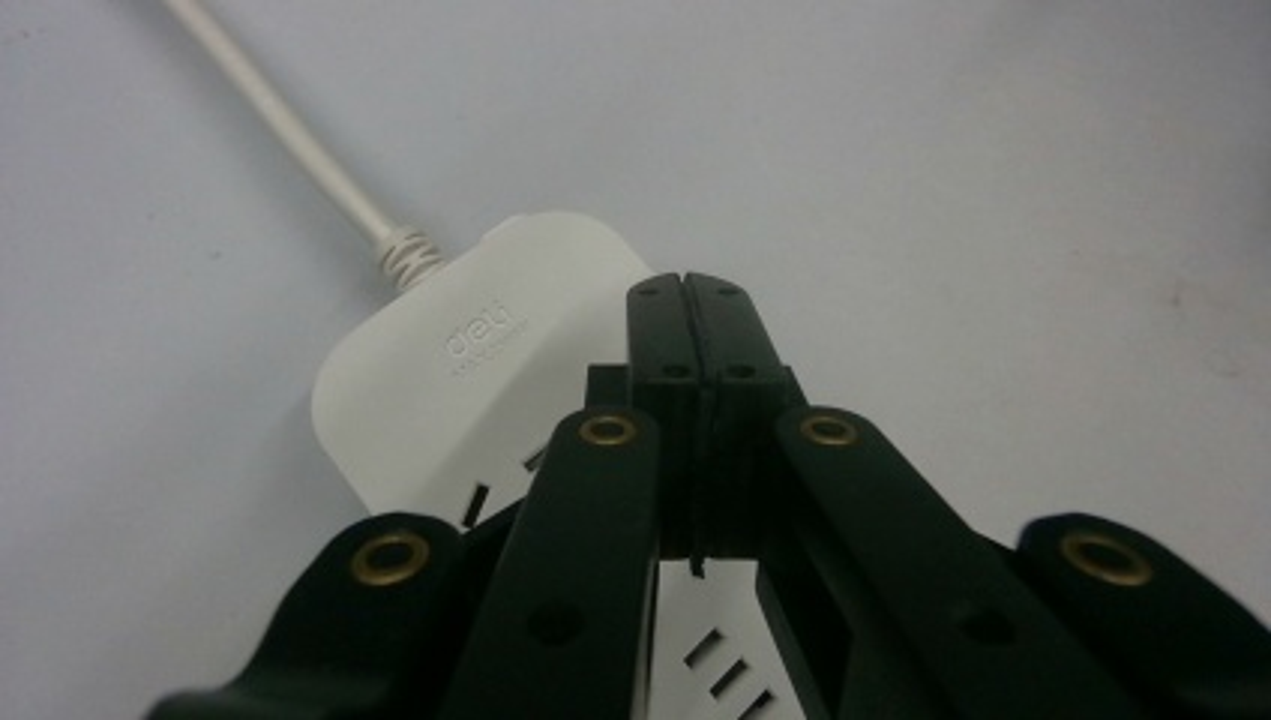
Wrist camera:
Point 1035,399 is 0mm above the work surface.
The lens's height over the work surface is 146mm.
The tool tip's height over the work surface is 41mm.
